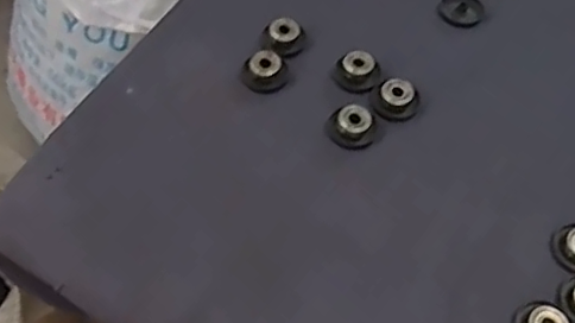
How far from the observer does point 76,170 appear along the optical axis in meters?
0.44

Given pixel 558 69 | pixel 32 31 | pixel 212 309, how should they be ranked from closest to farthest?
pixel 212 309, pixel 558 69, pixel 32 31

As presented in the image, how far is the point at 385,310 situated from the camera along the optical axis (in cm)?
39.3

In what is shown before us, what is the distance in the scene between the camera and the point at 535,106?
48.6 centimetres

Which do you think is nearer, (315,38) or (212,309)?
(212,309)

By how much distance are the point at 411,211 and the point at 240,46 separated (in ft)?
0.58

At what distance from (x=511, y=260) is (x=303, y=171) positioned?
0.444ft

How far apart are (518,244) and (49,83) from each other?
22.63 inches

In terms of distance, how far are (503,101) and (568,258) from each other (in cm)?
12.0

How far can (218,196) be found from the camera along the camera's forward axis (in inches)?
16.70

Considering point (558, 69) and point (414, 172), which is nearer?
point (414, 172)

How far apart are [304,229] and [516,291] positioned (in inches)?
4.98

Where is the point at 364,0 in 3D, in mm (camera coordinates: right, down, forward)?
(60, -125, 544)

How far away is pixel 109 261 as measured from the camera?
0.41 m

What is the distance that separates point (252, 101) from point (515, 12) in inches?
8.62

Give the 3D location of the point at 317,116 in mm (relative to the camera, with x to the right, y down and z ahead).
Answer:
(21, -30, 476)

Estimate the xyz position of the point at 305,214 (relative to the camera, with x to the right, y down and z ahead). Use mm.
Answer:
(11, 32, 423)

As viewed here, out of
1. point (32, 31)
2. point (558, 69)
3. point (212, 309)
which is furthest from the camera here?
point (32, 31)

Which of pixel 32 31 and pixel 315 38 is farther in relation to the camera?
pixel 32 31

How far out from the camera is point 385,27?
1.726ft

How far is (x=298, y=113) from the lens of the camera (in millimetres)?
477

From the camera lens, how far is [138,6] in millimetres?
659

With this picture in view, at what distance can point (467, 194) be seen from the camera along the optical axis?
44.1cm
